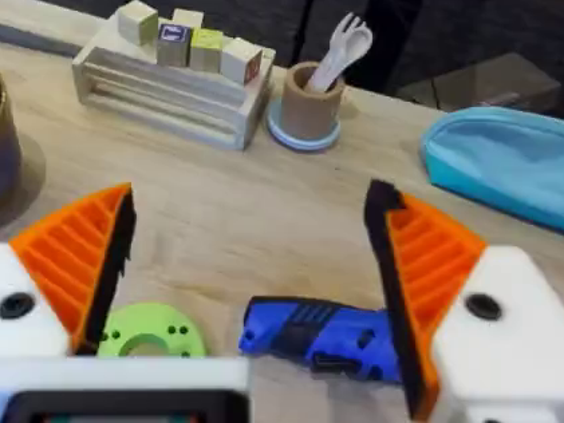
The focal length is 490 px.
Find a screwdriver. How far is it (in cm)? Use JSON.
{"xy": [320, 335], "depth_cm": 35.2}
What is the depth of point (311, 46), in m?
2.10
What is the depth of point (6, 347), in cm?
10.5
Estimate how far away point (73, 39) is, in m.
0.58
